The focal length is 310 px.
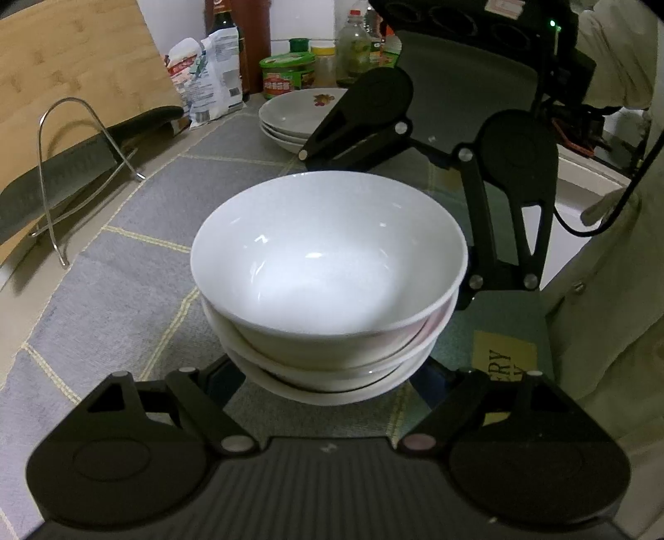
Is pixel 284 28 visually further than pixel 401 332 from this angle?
Yes

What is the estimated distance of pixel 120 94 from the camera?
26.3 cm

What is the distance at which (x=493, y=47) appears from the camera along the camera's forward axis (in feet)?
0.310

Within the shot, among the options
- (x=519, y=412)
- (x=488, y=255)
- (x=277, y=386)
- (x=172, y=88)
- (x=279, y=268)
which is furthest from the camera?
(x=172, y=88)

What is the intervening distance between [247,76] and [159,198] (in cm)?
33.4

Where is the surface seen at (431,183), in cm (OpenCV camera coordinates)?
(11.1, -10.3, 31.2)

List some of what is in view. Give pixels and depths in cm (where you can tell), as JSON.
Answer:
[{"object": "wooden board", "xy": [74, 62]}, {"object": "packet", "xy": [207, 79], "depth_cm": 38.5}, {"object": "grey mat", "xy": [137, 216], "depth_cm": 27.3}, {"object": "wire rack", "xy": [79, 165]}]

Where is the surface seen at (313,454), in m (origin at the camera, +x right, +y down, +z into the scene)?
(-0.003, 0.035, 0.054)

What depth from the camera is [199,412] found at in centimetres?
7.0

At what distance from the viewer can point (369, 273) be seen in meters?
0.157

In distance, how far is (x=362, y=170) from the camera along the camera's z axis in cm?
17.3

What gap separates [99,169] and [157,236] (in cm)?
12.3

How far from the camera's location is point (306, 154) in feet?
0.605

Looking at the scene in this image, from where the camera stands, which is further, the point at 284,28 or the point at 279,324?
the point at 284,28

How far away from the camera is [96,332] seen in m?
0.185

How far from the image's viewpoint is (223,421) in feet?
0.220

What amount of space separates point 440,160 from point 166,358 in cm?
20.2

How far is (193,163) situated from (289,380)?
0.337 metres
